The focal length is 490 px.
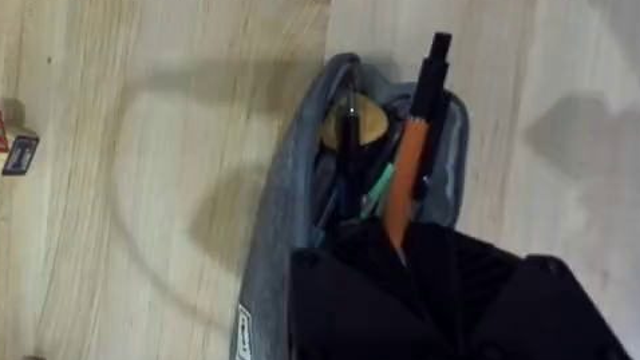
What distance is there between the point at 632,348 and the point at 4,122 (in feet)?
1.540

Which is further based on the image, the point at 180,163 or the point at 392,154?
the point at 180,163

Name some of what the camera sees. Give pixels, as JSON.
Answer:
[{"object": "black pen", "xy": [431, 88]}, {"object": "orange pen", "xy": [403, 178]}]

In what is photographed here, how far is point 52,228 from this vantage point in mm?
336

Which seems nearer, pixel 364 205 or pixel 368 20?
pixel 364 205

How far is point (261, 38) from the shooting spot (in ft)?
1.110

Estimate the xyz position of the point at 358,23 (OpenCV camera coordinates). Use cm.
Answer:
(2.6, -10.7, 34.1)

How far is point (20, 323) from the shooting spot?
1.105 ft

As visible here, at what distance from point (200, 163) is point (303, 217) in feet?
0.401

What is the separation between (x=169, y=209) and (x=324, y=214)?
11.5 centimetres

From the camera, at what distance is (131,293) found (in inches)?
13.36

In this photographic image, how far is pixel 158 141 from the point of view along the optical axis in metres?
0.337

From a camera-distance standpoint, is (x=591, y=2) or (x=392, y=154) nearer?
(x=392, y=154)

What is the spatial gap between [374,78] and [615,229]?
0.645 ft

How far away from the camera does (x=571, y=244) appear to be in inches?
13.80

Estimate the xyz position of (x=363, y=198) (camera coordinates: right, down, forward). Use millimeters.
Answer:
(27, 12, 306)

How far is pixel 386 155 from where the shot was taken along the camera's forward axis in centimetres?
31.1

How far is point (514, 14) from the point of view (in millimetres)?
345
